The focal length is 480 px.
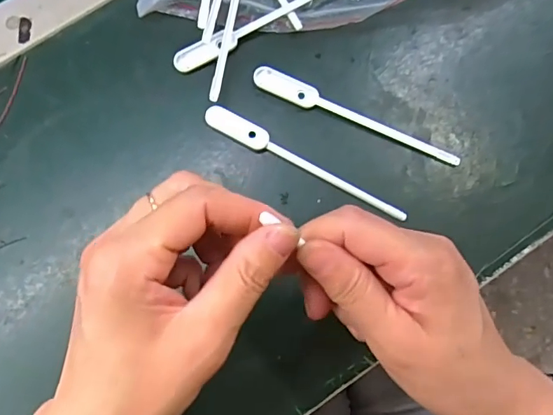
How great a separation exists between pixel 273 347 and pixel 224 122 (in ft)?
0.48

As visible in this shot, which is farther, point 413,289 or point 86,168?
point 86,168

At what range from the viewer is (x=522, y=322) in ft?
3.32

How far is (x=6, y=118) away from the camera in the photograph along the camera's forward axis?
0.32 meters

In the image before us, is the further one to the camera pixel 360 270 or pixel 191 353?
pixel 360 270

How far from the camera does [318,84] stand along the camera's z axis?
1.070 ft

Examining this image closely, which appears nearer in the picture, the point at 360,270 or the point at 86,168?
the point at 360,270

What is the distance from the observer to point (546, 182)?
318 mm

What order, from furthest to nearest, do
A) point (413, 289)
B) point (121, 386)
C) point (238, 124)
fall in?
1. point (238, 124)
2. point (413, 289)
3. point (121, 386)

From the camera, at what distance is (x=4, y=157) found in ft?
1.03

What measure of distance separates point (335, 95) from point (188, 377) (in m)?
0.21

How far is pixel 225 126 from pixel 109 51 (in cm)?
9.7

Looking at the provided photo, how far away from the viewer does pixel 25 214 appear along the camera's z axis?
313mm

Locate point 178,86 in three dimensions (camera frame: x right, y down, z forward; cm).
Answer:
(-6.6, -8.2, 32.7)

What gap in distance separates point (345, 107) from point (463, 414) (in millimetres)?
196

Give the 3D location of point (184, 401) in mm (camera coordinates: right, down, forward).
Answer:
(-37, 77, 193)

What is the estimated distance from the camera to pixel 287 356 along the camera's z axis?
0.30 m

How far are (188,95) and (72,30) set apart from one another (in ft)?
0.30

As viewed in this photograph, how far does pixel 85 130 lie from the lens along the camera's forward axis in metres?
0.32

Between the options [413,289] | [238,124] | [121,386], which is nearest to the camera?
[121,386]

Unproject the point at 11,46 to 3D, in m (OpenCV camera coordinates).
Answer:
(-0.180, -0.109, 0.328)

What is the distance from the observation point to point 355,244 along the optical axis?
215 mm

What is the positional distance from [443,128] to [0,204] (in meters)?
0.29
